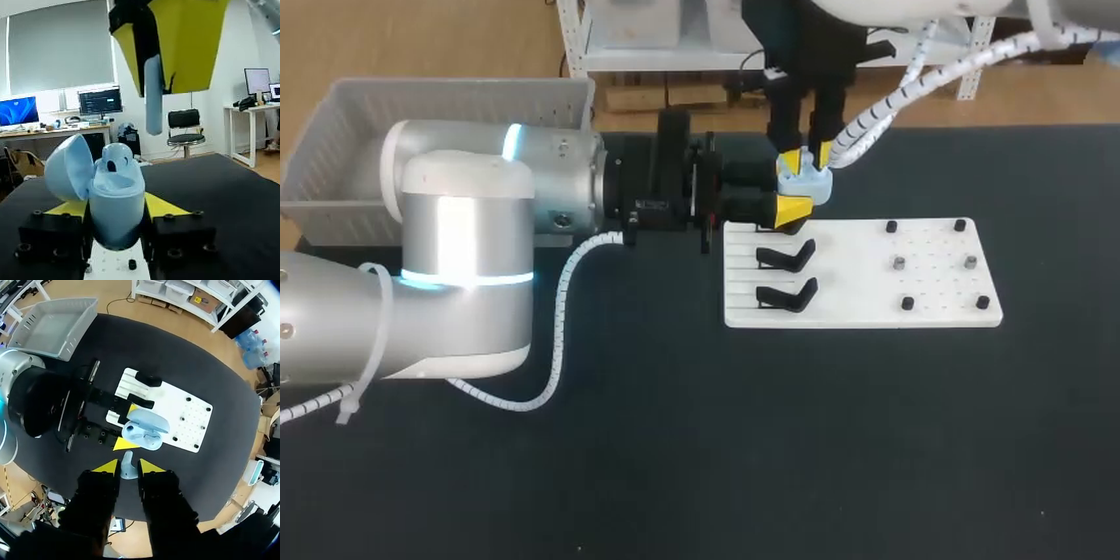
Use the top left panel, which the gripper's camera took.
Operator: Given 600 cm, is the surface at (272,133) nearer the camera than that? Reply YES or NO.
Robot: YES.
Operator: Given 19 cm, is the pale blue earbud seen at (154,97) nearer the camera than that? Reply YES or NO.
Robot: YES.
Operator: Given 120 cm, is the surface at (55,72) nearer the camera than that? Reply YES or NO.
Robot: NO.
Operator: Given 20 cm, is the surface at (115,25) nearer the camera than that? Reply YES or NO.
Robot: YES.
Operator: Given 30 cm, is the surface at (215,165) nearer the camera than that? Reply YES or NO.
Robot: NO.
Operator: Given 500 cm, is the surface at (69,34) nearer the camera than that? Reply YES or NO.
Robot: YES.
